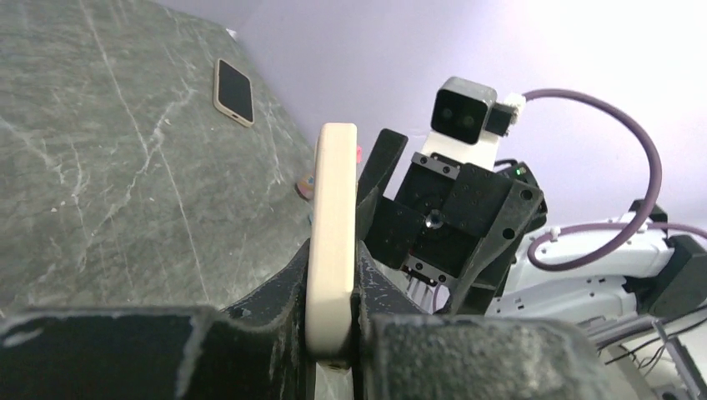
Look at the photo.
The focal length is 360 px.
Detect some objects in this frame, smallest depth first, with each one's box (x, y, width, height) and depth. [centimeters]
small colorful object: [295, 146, 67, 55]; 63.5 cm
smartphone: [213, 58, 41, 70]; 64.4 cm

